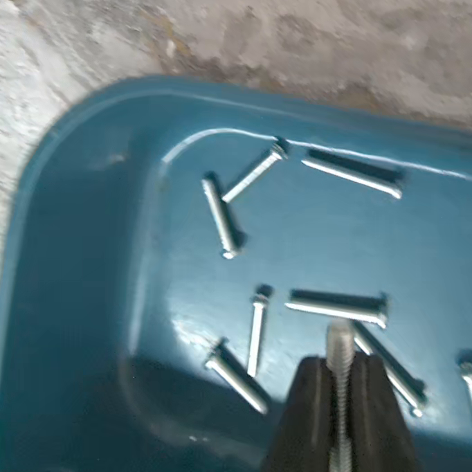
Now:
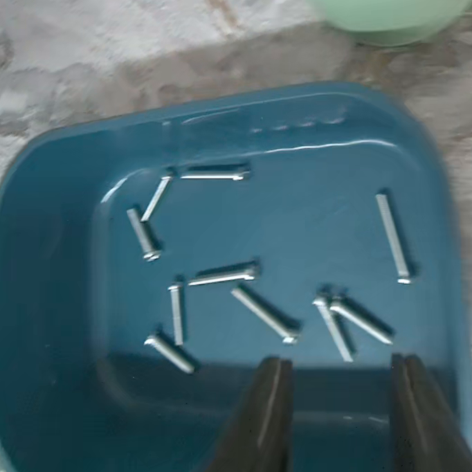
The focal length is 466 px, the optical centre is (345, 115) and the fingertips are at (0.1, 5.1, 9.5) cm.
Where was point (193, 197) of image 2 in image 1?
[305, 191]
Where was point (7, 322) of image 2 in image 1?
[27, 307]
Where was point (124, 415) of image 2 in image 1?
[145, 437]
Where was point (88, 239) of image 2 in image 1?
[136, 205]
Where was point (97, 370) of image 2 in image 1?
[118, 374]
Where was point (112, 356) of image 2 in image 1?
[141, 361]
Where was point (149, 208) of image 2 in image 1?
[236, 187]
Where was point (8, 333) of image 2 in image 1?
[26, 321]
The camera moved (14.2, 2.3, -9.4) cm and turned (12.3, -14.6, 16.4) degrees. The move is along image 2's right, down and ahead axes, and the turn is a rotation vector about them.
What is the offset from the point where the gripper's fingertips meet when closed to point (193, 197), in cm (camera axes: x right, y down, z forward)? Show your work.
In image 1: (305, 191)
Lens distortion: small
With the camera's turn undone = (305, 191) rotated by (-12.3, 14.6, -16.4) degrees = (465, 292)
Disparity in x = 465 - 193 = 272 px
Pixels from centre = 465 - 345 = 120 px
Depth = (focal length * move right - pixels from centre * move ahead) / disparity = (466 * 14.2 - 120 * (-9.4)) / 272 = (6617.2 - (-1128)) / 272 = 7745.2 / 272 = 28.5 cm
Right of the camera: about -9.3 cm
Down from the camera: about 4.7 cm
Offset = (right, down, depth) - fingertips = (-9.3, 4.7, 28.5) - (0.1, 5.1, 9.5) = (-9.4, -0.4, 19.0) cm
Is that point where the fingertips would close? no
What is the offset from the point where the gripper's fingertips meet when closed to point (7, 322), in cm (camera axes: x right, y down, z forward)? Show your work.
In image 1: (27, 307)
Lens distortion: small
With the camera's turn undone = (27, 307) rotated by (-12.3, 14.6, -16.4) degrees = (226, 474)
Disparity in x = 226 - 7 = 219 px
Pixels from centre = 226 - 345 = -119 px
Depth = (focal length * move right - pixels from centre * move ahead) / disparity = (466 * 14.2 - (-119) * (-9.4)) / 219 = (6617.2 - 1118.6) / 219 = 5498.6 / 219 = 25.1 cm
Right of the camera: about -18.2 cm
Down from the camera: about 10.4 cm
Offset = (right, down, depth) - fingertips = (-18.2, 10.4, 25.1) - (0.1, 5.1, 9.5) = (-18.3, 5.3, 15.6) cm
Is that point where the fingertips would close? no
